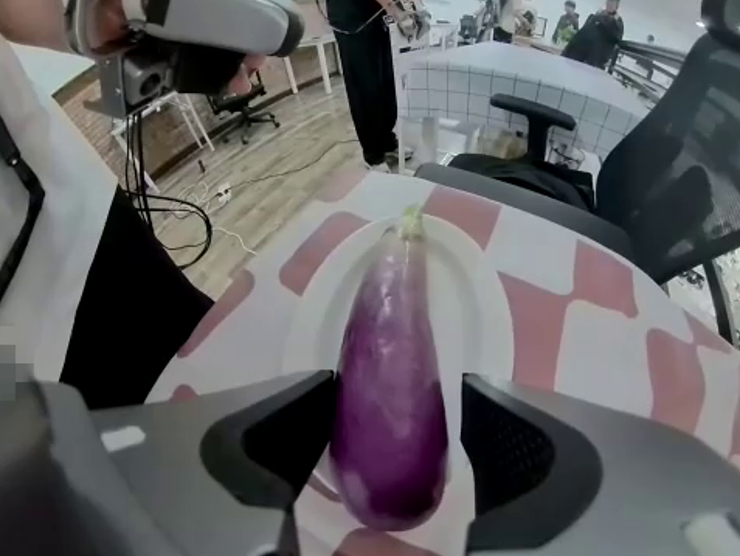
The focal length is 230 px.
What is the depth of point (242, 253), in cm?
116.8
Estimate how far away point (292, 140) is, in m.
1.895
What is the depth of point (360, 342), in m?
0.085
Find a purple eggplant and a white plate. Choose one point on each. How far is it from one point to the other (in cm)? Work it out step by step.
Purple eggplant: at (390, 432), depth ≈ 6.8 cm
White plate: at (469, 308), depth ≈ 14.6 cm
Gap across the image ≈ 5.5 cm
Depth gap = 14.6 - 6.8 = 7.8 cm
Distance = √(gap across the image² + depth gap²) = √(5.5² + 7.8²) = 9.5 cm
